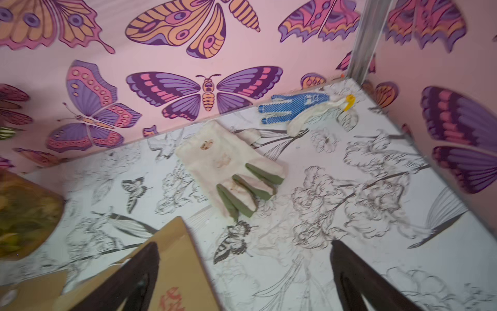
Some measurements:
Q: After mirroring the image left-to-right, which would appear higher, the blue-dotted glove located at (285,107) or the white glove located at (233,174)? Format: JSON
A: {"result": "the blue-dotted glove"}
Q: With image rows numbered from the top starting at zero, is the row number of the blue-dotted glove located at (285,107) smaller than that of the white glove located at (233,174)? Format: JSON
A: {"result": "yes"}
